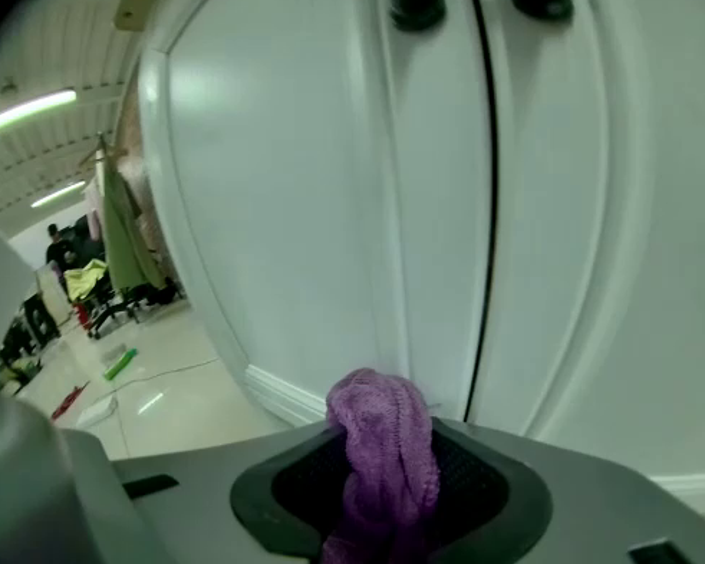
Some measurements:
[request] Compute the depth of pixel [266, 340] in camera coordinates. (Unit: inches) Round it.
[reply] 7 in.
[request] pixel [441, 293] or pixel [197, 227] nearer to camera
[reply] Pixel [441, 293].
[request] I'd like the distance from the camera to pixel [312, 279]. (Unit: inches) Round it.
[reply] 4 in.
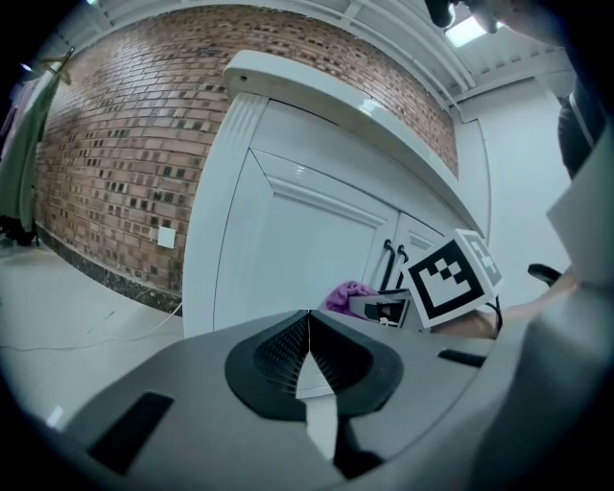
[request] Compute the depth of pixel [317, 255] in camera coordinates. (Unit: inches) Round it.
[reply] 9 in.
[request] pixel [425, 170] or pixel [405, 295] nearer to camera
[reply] Pixel [405, 295].
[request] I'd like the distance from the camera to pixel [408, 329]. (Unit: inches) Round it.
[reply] 4 in.
